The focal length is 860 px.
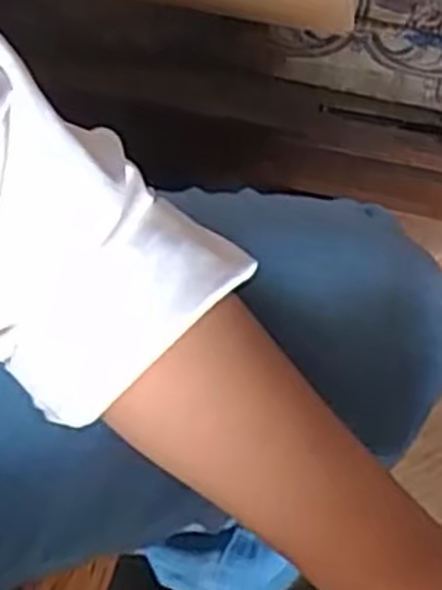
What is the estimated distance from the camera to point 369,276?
366mm

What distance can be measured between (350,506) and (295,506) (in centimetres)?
2.0

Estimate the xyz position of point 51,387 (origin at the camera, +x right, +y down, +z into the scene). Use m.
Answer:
(-0.066, 0.035, 0.356)

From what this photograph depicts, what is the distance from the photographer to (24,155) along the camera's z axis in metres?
0.297

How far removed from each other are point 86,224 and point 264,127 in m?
0.311

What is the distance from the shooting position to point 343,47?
0.566 metres

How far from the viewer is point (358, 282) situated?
36.3cm

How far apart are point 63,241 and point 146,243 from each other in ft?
0.109

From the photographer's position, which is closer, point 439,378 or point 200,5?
point 439,378

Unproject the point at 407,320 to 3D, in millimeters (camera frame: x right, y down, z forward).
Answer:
(81, 11, 367)

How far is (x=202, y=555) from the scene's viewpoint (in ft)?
2.198

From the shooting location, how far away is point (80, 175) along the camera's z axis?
30.0 centimetres

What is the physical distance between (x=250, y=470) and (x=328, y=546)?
3.8 cm

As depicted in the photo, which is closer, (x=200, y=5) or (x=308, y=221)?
(x=308, y=221)

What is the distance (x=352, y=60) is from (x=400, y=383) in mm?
282

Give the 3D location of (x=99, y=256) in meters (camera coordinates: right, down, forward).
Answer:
(-0.044, -0.015, 0.322)

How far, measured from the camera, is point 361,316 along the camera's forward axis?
360 mm

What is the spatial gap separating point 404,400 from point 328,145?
0.880 ft

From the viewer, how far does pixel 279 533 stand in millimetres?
315

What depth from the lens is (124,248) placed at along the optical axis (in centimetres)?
32.8
